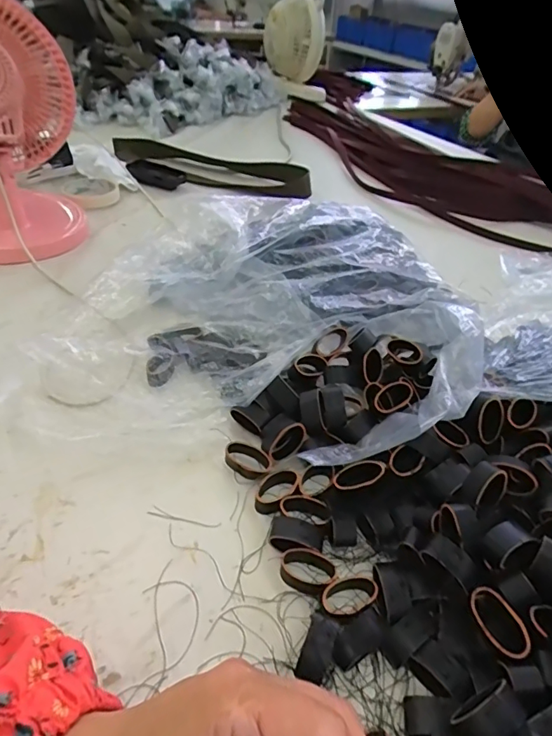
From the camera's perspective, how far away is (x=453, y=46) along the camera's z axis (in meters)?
1.49

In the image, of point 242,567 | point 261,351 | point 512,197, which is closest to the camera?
point 242,567

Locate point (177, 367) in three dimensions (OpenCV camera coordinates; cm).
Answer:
(-9.8, -0.1, 46.6)

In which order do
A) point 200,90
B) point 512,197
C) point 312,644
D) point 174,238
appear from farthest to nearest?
point 200,90
point 512,197
point 174,238
point 312,644

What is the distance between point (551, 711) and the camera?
24.9 centimetres

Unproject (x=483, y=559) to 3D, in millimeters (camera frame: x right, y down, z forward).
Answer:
(139, 128, 309)

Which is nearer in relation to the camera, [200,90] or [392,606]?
[392,606]

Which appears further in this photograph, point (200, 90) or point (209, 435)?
point (200, 90)

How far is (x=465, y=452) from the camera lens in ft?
1.23

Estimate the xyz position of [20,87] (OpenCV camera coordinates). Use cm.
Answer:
(-29.9, -32.8, 54.6)

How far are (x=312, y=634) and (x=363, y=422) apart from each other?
0.554 feet

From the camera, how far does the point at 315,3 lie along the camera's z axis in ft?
3.75

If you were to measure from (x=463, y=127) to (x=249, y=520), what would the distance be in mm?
1392

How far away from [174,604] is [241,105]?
4.032ft

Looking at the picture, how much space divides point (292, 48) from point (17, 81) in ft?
3.20

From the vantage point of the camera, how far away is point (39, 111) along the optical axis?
0.62 metres

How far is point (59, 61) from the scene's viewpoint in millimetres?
613

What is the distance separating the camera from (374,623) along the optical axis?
0.29 meters

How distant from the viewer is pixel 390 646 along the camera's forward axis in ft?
0.95

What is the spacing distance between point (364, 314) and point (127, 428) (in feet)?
0.90

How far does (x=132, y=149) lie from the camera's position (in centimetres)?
92.6

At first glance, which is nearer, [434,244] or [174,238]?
[174,238]

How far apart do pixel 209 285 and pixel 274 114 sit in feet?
3.16
